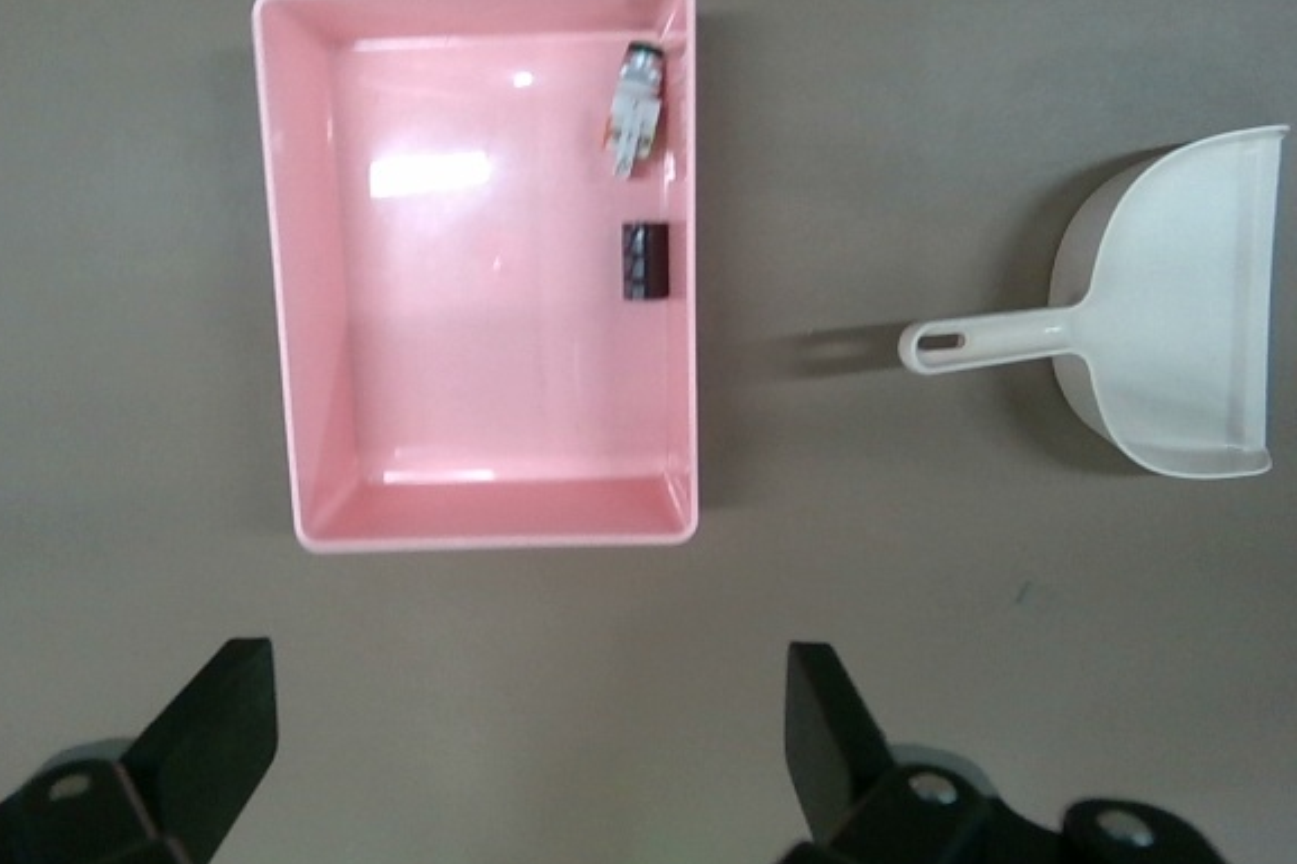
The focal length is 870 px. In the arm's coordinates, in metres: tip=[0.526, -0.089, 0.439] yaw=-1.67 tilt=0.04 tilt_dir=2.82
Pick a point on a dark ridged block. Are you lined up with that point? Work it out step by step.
Dark ridged block: at (645, 259)
Where the gripper would land: (577, 373)
Gap right in the image ≈ 0.047 m
Gap up in the image ≈ 0.078 m
Image right, in the arm's axes = (cos(yaw), sin(yaw)) = (cos(-1.67), sin(-1.67)) = (-0.099, -0.995)
Image up, in the arm's axes = (-sin(yaw), cos(yaw)) = (0.995, -0.099)
Move = gap right × image right + gap up × image up = 0.047 × (-0.099, -0.995) + 0.078 × (0.995, -0.099) = (0.073, -0.054) m
New position = tip + move = (0.526, -0.089) + (0.073, -0.054) = (0.599, -0.143) m
Distance to move = √(0.073² + (-0.054)²) = 0.091 m
Lined up (within 0.02 m)? 0.091 ≥ 0.02, so no
